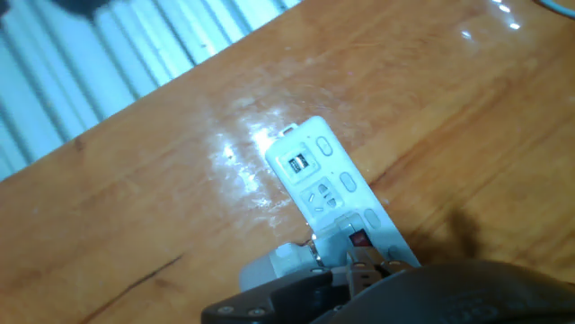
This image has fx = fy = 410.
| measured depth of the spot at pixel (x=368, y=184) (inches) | 16.8 |
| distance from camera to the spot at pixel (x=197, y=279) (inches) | 16.6 |
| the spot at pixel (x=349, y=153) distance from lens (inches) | 16.9 |
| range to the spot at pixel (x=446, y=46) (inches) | 17.2 |
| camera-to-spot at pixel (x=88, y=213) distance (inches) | 16.9 |
